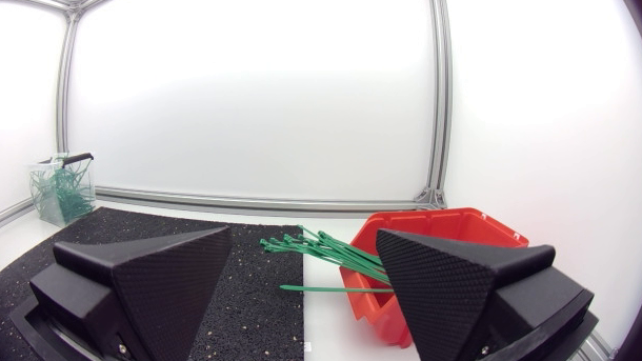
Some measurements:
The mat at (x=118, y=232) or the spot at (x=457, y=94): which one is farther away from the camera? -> the spot at (x=457, y=94)
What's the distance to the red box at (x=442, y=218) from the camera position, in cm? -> 33.8cm
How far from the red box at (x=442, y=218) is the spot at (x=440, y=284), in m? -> 0.312m
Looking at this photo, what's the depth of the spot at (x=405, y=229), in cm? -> 33.3cm
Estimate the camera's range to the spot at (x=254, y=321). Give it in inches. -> 9.8in
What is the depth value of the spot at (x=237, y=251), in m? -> 0.405m
